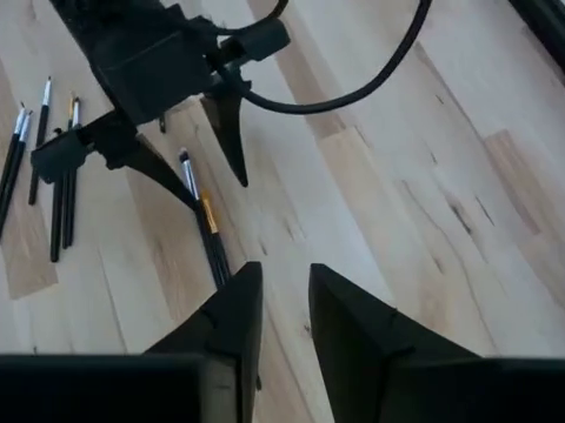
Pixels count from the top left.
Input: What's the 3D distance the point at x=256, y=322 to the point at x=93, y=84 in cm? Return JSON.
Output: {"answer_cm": 38.3}
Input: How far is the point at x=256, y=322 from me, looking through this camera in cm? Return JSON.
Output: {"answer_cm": 8.1}
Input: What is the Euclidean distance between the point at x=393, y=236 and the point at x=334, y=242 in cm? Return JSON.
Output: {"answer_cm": 4.9}
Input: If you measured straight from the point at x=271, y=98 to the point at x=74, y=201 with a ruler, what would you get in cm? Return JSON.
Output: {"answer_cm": 21.0}
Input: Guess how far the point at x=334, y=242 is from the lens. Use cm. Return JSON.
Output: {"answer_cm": 32.7}
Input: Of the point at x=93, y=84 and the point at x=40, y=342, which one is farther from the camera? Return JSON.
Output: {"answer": "point at x=93, y=84"}
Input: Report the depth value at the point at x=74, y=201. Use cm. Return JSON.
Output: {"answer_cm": 34.3}
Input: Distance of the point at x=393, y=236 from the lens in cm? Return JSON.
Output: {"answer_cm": 32.7}
